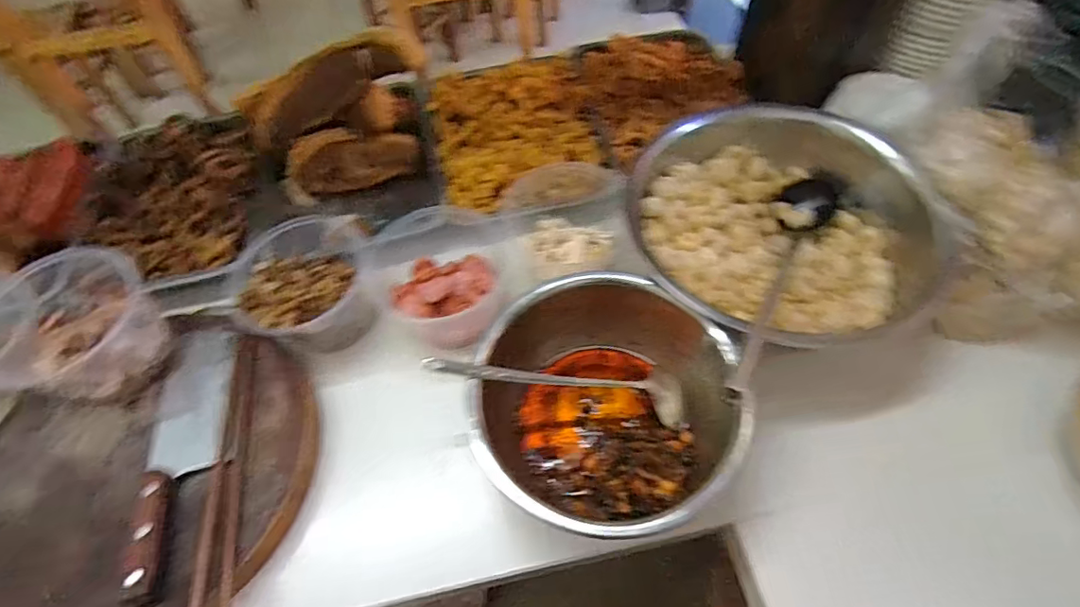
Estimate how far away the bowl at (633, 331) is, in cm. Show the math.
Endpoints: (467, 405), (755, 405)
True span ≈ 31.1 cm
Apparent span = 755 - 467 = 288 px
Focal length ≈ 530 px
Distance from the camera = focal length * true span / apparent span = 530 * 31.1 / 288 = 57.2 cm
